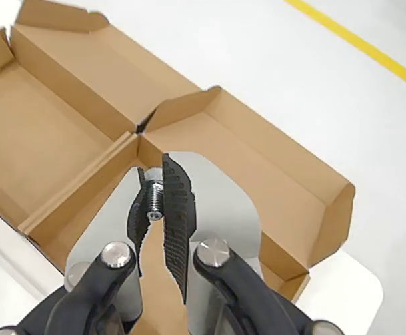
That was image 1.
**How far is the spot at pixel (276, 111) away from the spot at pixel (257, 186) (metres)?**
I get 1.112 m.

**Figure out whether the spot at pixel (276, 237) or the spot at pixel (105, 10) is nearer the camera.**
The spot at pixel (276, 237) sits closer.

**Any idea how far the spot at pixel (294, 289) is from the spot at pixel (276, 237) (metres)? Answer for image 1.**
Somewhere around 0.072 m.

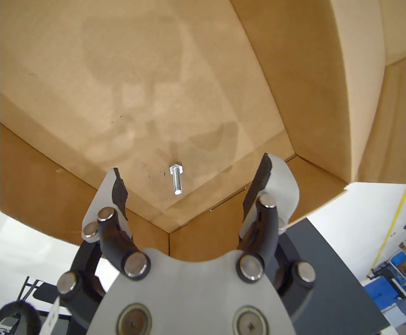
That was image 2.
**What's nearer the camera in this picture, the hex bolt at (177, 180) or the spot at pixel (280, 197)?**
It's the spot at pixel (280, 197).

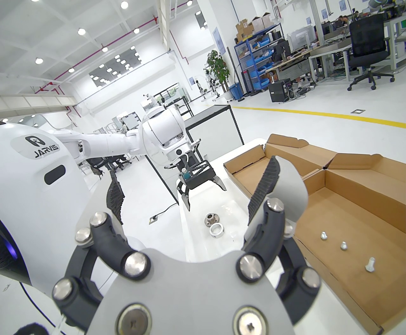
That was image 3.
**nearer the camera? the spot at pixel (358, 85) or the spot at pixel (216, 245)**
The spot at pixel (216, 245) is closest.

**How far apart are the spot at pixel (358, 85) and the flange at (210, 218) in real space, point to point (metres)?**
~3.642 m

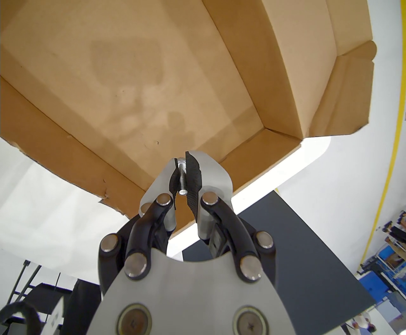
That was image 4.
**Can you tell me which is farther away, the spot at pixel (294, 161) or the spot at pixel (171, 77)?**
It's the spot at pixel (294, 161).

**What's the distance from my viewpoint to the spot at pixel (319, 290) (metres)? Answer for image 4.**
I'd say 0.548 m.

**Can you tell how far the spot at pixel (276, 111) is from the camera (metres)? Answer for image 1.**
The spot at pixel (276, 111) sits about 1.575 m away.

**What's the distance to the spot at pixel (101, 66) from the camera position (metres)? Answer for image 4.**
It's about 0.153 m away.

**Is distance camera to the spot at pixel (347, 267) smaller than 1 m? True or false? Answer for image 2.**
true

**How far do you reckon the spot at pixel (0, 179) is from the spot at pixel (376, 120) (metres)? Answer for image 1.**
Around 1.688 m, point to point.

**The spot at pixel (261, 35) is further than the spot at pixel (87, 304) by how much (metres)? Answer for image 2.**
0.045 m farther.

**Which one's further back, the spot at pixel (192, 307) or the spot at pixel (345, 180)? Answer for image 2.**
The spot at pixel (345, 180) is farther.

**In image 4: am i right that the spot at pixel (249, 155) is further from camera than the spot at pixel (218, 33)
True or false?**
true

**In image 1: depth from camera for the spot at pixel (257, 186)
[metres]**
Roughly 0.534 m from the viewpoint.

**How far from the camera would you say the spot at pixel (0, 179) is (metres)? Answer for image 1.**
About 0.481 m.

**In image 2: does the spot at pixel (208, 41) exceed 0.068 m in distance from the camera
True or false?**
true

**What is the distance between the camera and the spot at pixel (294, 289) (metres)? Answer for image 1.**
Estimated at 0.424 m.

